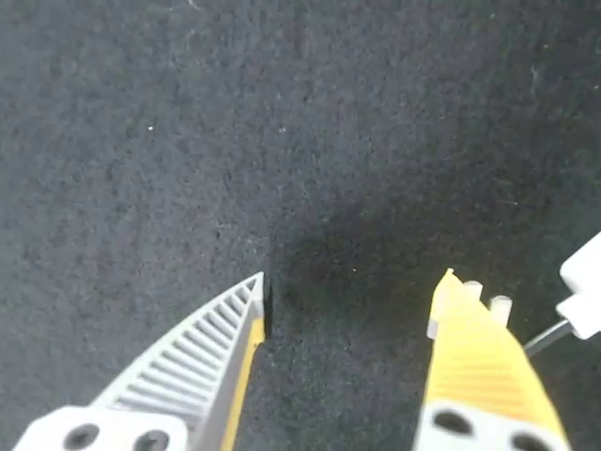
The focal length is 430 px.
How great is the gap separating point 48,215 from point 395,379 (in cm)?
12.3

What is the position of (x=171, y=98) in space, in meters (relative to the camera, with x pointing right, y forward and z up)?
(-0.035, 0.127, 0.036)

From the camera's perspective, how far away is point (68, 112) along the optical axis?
0.13 metres

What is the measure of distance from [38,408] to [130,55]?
123mm

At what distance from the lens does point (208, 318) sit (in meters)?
0.11

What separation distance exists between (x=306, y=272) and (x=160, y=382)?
0.196ft

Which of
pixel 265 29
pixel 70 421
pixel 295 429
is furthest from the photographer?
pixel 295 429

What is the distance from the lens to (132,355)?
0.14 metres

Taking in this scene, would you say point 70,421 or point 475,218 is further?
point 475,218

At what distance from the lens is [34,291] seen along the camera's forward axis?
0.14m

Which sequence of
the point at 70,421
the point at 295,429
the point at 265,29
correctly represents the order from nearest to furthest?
the point at 70,421 → the point at 265,29 → the point at 295,429

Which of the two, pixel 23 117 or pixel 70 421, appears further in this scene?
pixel 23 117

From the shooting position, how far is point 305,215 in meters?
0.13

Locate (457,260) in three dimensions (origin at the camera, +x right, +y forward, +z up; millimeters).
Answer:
(51, 131, -12)

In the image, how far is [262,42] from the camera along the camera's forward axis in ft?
0.40

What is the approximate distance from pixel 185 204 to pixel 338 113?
2.13 inches

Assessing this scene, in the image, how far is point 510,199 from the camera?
12.7 centimetres

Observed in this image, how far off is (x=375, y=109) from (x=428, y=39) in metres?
0.02

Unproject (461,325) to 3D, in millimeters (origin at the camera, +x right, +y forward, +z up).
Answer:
(37, 93, -23)

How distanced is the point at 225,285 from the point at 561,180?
0.11 m

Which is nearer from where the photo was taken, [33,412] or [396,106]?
[396,106]

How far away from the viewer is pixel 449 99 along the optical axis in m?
0.12

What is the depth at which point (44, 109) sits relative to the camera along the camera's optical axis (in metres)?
0.13
